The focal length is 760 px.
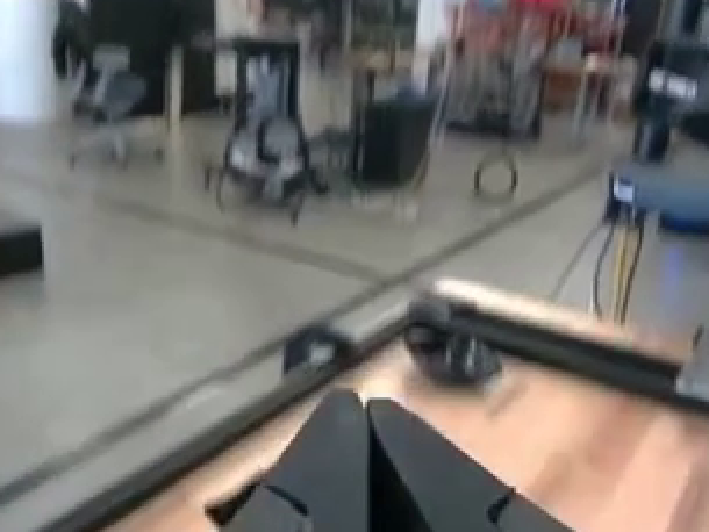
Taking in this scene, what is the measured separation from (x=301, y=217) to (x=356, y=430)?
3973mm

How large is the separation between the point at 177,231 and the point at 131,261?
437mm

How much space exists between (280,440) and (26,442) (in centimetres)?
182.8

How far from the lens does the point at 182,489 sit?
53.1 centimetres

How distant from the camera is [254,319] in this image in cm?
285.6

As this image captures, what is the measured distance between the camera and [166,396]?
7.726 feet

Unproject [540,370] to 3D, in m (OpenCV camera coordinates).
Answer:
(0.163, 0.093, 0.675)

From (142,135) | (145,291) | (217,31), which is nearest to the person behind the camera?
(145,291)

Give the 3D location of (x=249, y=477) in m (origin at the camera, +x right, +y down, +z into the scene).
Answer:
(-0.077, 0.155, 0.541)

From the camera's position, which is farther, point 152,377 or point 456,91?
point 456,91

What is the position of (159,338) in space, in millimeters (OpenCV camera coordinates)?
(-729, 268, 2746)

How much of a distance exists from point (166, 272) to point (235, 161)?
1.383m

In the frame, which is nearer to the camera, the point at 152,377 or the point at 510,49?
the point at 152,377

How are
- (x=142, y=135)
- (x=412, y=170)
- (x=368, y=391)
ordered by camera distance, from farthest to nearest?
(x=142, y=135)
(x=412, y=170)
(x=368, y=391)

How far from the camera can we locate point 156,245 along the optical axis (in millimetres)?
3694

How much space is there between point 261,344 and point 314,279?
2.023 feet

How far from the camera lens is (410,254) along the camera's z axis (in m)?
3.449

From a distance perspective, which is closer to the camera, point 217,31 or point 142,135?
point 217,31

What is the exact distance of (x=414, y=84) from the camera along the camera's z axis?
479.9 cm

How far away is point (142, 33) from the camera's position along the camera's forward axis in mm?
4862

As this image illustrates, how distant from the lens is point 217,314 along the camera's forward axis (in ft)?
9.550

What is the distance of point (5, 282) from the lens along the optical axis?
10.681 feet

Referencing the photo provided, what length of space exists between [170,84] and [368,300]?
2.763 m
